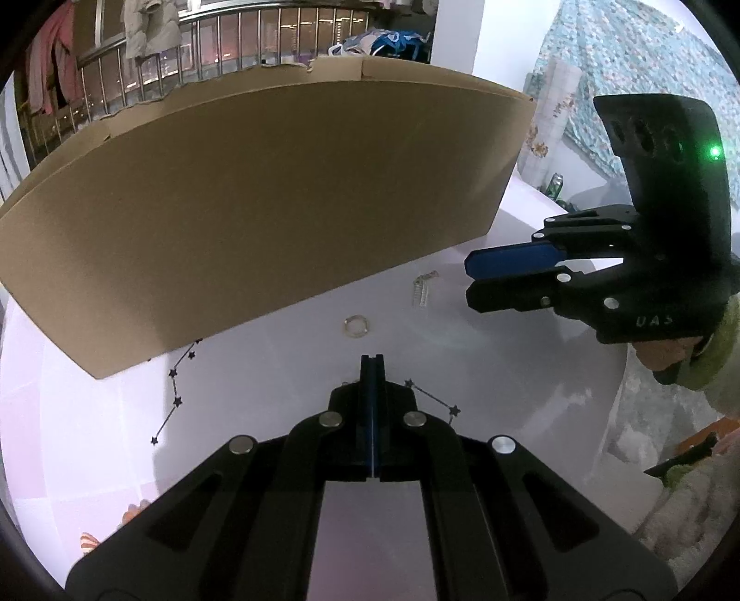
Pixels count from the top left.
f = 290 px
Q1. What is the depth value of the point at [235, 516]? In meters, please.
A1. 0.043 meters.

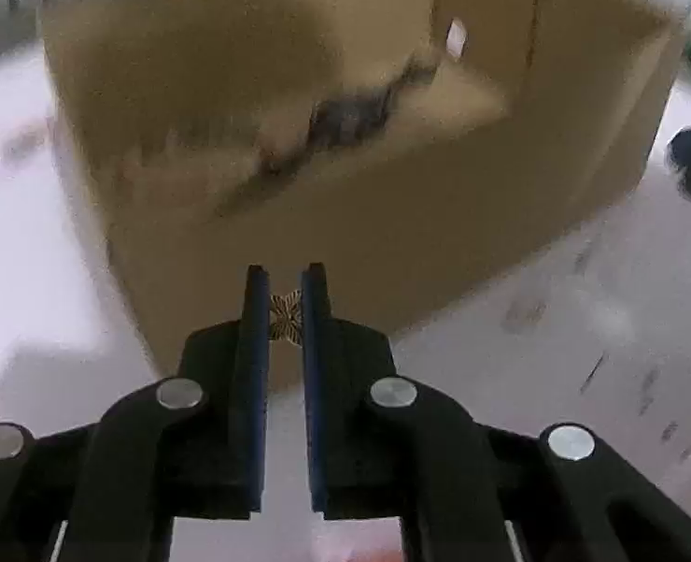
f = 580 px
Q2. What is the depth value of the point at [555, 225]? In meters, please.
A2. 0.283 meters.

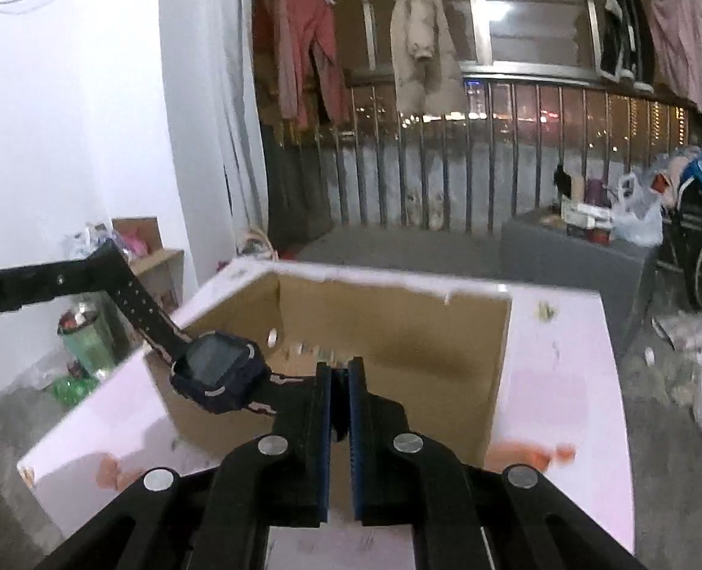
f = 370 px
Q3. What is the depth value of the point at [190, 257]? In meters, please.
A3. 1.398 meters.

